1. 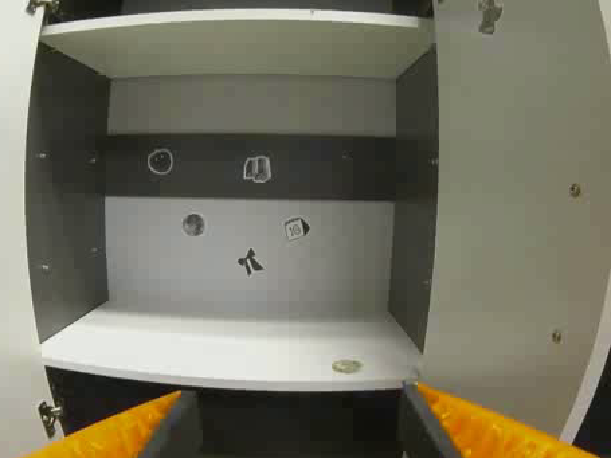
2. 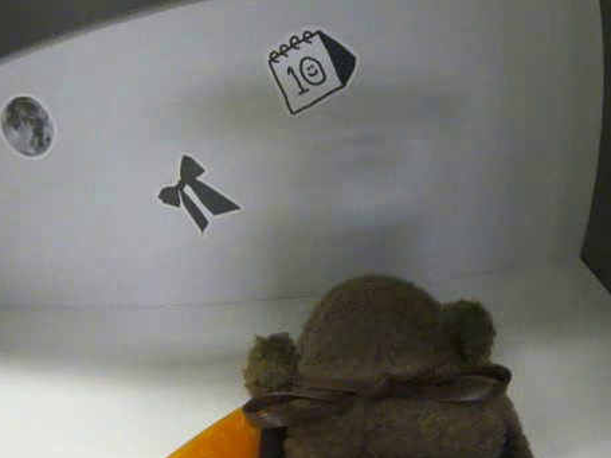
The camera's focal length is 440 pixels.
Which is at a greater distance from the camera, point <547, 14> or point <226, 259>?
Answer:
point <226, 259>
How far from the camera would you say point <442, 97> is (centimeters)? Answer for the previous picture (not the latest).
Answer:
41.3
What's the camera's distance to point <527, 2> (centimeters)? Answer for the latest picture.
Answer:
16.7
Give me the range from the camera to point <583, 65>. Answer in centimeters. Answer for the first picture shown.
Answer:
19.0
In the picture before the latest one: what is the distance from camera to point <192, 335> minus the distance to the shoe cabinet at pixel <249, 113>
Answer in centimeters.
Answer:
-11.5
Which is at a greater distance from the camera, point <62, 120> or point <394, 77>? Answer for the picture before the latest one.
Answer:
point <394, 77>
